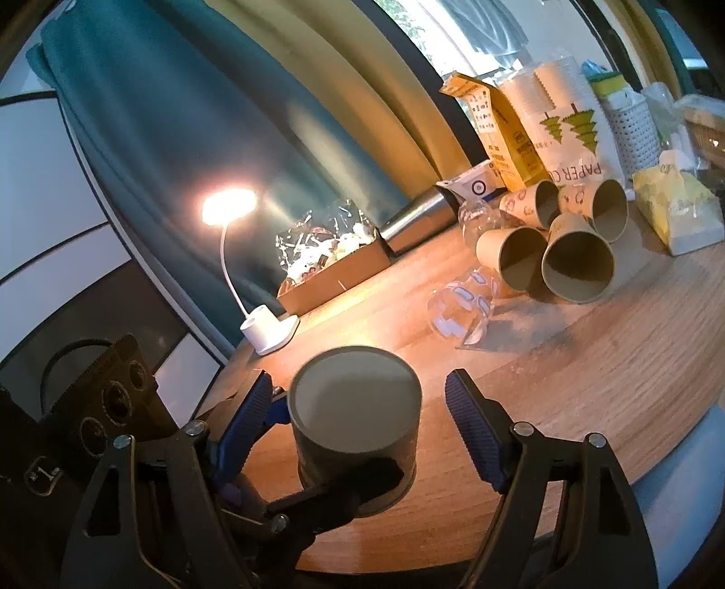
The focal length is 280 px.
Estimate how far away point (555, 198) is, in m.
0.300
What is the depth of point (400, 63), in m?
0.415
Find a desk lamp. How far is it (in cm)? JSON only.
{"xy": [268, 334], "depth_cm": 57.5}
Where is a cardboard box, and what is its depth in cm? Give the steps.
Position in the image: (368, 260)
Edges: (282, 305), (386, 252)
Size in pixels = sqrt((386 - 282)**2 + (305 - 252)**2) = 117 px
Real size ~ 26.3 cm
Distance = focal length * real size / size in pixels = 280 * 26.3 / 117 = 62.9 cm
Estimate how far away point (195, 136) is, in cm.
50.3
